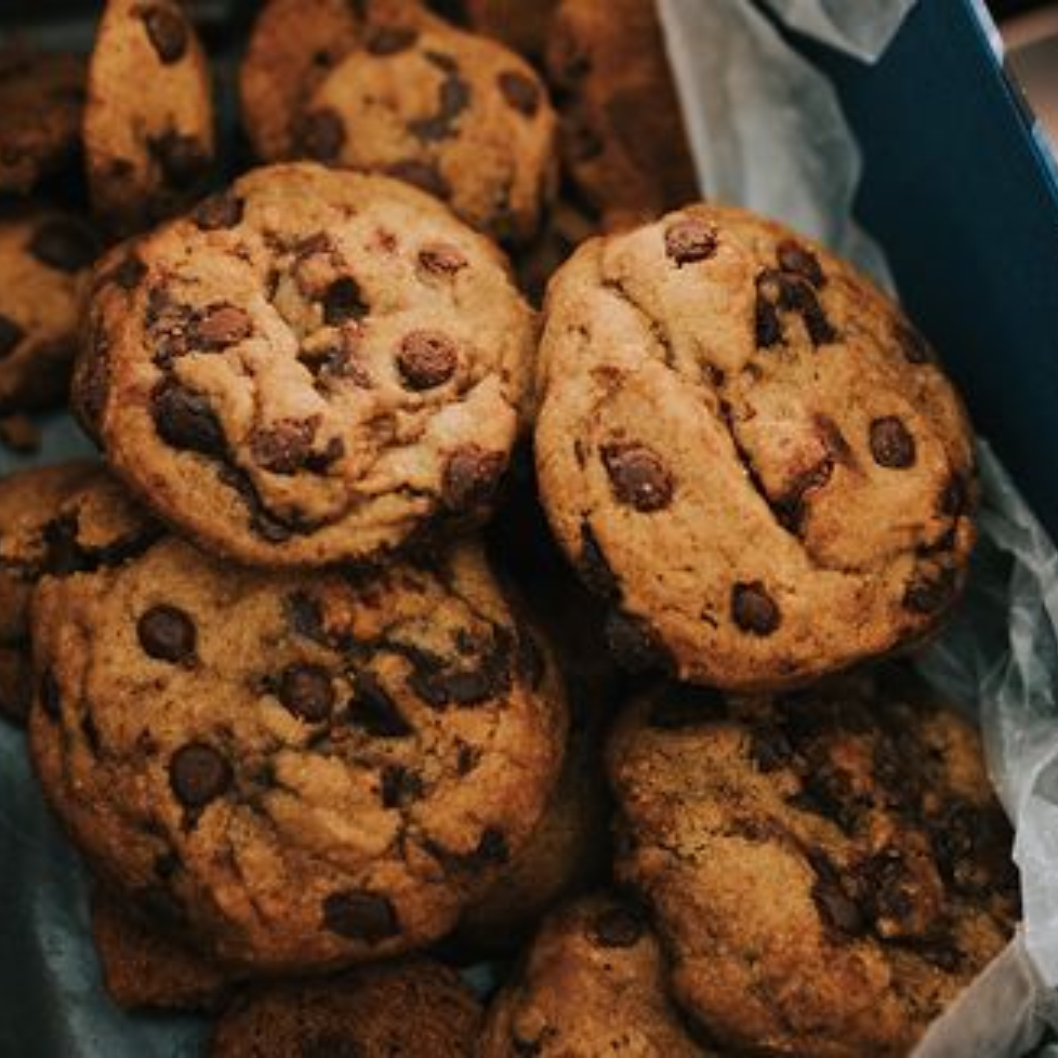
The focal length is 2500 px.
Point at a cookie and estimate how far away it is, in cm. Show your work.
Location: (296, 744)
Opposite edges: (30, 718), (550, 777)
Size in the image = sqrt((550 - 30)^2 + (777 - 718)^2) = 523 px
Actual size ≈ 7.5 cm
Depth = focal length * actual size / size in the image = 2500 * 7.5 / 523 = 35.9 cm
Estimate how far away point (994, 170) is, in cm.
40.0
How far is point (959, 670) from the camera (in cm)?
40.8
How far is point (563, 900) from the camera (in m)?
0.381
